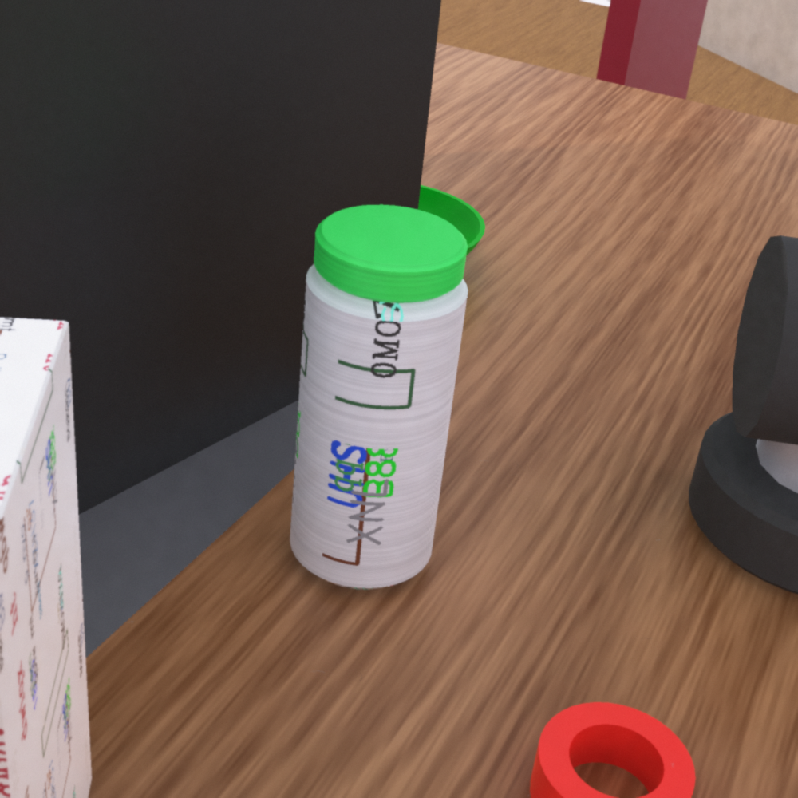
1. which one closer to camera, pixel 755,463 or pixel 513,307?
Pixel 755,463.
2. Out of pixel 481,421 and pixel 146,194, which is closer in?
Pixel 146,194.
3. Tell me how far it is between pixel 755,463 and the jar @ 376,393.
7.7 inches.
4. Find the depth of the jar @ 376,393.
17.6 inches.
